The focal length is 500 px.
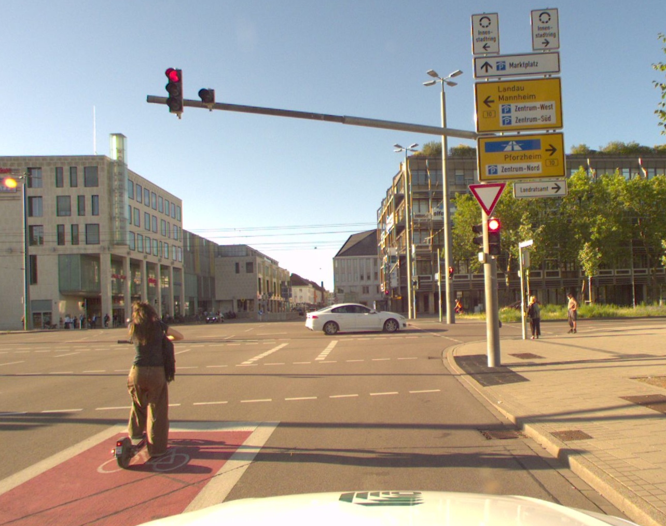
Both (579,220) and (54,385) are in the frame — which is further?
(579,220)

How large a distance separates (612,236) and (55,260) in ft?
218

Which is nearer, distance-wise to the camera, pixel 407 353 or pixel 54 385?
pixel 54 385

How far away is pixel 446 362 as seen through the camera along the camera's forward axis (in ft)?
39.9

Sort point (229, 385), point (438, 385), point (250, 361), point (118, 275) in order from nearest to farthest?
1. point (438, 385)
2. point (229, 385)
3. point (250, 361)
4. point (118, 275)

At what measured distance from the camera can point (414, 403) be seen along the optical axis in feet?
24.0

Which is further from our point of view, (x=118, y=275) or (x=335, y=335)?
(x=118, y=275)

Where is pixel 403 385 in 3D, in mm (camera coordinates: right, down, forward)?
(1306, 2174, 8819)

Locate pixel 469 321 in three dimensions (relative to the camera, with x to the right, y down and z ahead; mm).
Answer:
(8277, 3480, 29196)

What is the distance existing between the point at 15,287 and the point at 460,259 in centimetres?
5554

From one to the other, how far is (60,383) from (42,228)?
62.1 meters

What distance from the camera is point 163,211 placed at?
8311 cm

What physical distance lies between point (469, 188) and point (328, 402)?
20.2 ft

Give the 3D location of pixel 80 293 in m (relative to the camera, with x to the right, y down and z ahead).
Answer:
(-30.84, 3.99, 65.13)

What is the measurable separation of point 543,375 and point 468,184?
453cm

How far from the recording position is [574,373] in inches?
350

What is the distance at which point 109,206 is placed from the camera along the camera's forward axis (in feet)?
217

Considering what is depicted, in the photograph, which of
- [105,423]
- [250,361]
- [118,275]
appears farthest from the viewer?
[118,275]

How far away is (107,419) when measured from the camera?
6.89 metres

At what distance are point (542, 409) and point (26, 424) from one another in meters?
6.78

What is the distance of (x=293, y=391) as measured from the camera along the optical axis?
862 cm

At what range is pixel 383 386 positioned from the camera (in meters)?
8.85

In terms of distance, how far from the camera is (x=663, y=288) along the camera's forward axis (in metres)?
73.9
